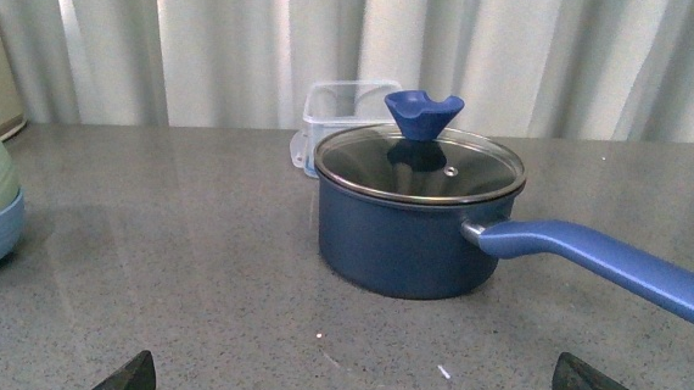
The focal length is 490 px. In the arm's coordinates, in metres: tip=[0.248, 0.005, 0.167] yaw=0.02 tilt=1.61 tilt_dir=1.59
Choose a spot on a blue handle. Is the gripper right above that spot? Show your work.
Blue handle: pixel (421, 116)
Where the gripper would land: below the picture
Error right in the picture ≈ 0.079 m
Error up in the picture ≈ 0.294 m
Picture right, in the arm's axes = (cos(yaw), sin(yaw)) = (cos(0.02), sin(0.02)) = (1.000, 0.020)
Picture up, in the arm's axes = (-sin(yaw), cos(yaw)) = (-0.020, 1.000)
Move = error right × picture right + error up × picture up = 0.079 × (1.000, 0.020) + 0.294 × (-0.020, 1.000) = (0.073, 0.296) m
New position = tip + move = (0.248, 0.005) + (0.073, 0.296) = (0.321, 0.301) m
Length of the move = √(0.073² + 0.296²) = 0.305 m
Lined up (within 0.02 m)? 0.305 ≥ 0.02, so no
